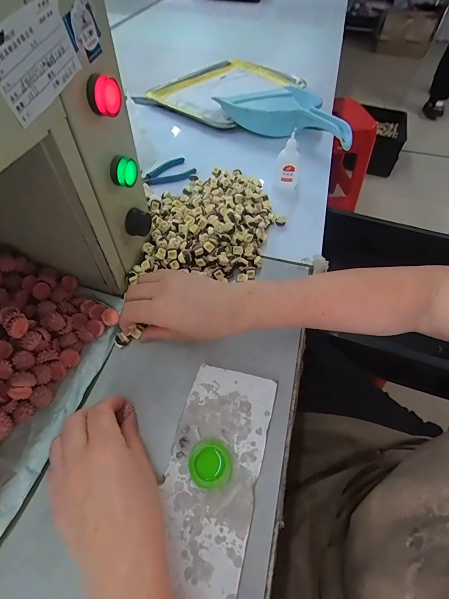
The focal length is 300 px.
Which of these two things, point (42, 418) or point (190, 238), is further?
point (190, 238)

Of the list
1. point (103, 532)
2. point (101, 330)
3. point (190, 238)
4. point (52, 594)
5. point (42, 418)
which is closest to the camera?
point (103, 532)

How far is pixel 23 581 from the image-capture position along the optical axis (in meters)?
0.233

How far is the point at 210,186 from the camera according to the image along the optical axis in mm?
495

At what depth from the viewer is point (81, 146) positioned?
0.250m

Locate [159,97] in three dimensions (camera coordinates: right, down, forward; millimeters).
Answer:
(-151, -467, 698)

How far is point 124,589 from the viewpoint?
18.2 cm

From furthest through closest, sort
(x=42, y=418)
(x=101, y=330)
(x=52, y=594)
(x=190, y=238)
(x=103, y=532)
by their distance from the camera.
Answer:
(x=190, y=238), (x=101, y=330), (x=42, y=418), (x=52, y=594), (x=103, y=532)

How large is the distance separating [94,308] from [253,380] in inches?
7.74

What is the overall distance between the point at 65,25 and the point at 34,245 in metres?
0.213

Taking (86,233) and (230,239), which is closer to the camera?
(86,233)

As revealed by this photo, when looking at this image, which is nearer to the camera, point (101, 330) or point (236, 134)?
point (101, 330)

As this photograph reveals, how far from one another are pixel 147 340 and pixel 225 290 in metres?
0.116

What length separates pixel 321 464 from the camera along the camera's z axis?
455mm

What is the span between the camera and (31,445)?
276 mm

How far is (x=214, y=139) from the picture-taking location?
0.638 m

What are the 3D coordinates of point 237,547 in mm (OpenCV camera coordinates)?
(11, 200, 244)

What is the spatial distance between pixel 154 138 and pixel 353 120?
115.5 centimetres

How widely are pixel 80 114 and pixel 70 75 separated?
25 mm

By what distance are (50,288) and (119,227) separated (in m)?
0.108

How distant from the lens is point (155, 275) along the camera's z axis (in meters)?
0.325

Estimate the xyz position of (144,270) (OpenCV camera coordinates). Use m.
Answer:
(-0.100, -0.036, 0.376)

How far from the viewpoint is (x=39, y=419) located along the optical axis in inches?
11.41
